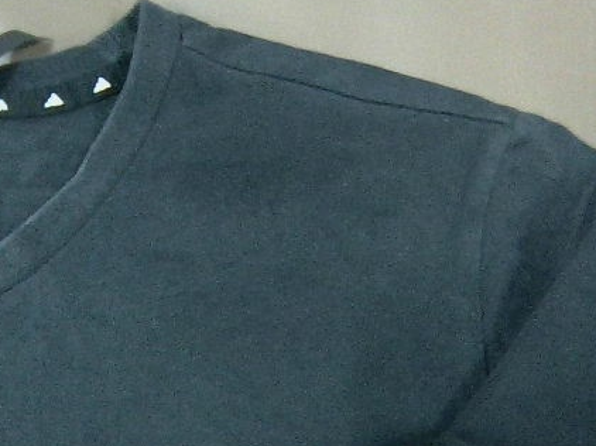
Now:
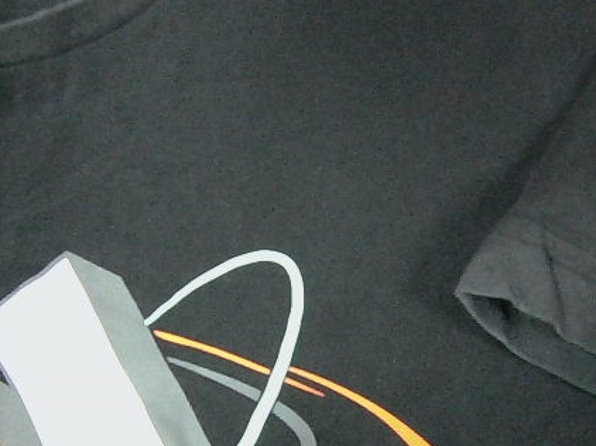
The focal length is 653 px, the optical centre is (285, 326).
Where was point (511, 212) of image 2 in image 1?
out of view
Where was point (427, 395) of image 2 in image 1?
out of view
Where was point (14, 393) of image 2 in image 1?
out of view
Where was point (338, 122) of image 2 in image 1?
[206, 430]
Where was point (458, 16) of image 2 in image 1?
[334, 325]
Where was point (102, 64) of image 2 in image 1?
out of view
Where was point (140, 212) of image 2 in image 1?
out of view
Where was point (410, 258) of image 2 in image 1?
out of view
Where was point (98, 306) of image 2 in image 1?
out of view
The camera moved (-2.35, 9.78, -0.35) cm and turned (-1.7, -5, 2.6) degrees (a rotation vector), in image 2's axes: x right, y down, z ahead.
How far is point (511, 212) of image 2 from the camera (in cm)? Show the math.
Same point in image 1: out of view, so can't triangulate
Depth by eye ≈ 19.0 cm
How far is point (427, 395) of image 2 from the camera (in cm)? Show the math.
Same point in image 1: out of view, so can't triangulate
Depth by eye ≈ 19.7 cm
